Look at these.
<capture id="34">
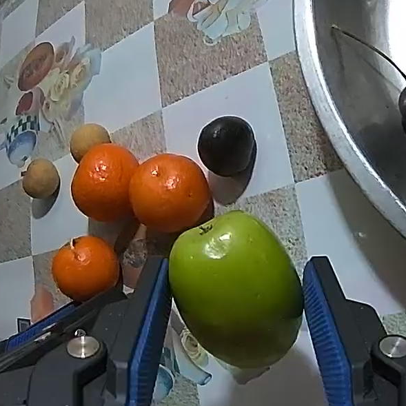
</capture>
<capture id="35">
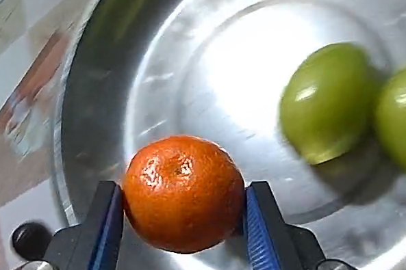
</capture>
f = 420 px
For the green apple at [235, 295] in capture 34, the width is 0.035 metres.
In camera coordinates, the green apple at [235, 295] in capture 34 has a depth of 0.105 metres.
